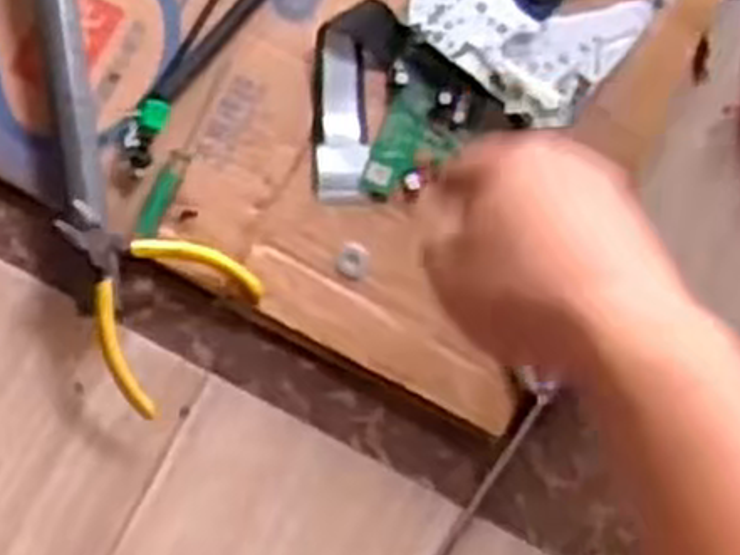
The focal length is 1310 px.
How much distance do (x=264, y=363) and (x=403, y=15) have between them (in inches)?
8.32

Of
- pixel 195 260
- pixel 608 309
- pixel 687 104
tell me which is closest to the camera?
pixel 608 309

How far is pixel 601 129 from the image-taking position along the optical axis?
2.522 feet

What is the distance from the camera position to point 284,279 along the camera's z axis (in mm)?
729

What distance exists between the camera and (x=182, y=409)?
72.0cm

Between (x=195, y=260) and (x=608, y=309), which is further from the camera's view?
(x=195, y=260)

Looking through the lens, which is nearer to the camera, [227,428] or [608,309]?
[608,309]

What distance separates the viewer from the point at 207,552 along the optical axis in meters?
0.712

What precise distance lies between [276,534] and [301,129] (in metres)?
0.227

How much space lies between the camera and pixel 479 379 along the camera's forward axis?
736mm

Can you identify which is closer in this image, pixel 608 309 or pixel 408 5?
pixel 608 309

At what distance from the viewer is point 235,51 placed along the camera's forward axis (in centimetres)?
74.4

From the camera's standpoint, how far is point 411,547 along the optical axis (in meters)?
0.737

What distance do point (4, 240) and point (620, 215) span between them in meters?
0.394

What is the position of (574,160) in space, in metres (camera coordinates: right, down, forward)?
(0.070, -0.041, 0.470)

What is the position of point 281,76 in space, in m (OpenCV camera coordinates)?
(-0.051, -0.114, 0.746)

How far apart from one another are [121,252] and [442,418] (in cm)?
20.2

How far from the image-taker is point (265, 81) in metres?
0.744

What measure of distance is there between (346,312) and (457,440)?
96 millimetres

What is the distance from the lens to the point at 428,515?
743 millimetres

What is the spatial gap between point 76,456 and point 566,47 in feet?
1.160

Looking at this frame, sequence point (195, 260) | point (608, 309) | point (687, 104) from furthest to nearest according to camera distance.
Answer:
point (687, 104), point (195, 260), point (608, 309)

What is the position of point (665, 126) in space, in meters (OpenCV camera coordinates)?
(0.169, -0.087, 0.790)
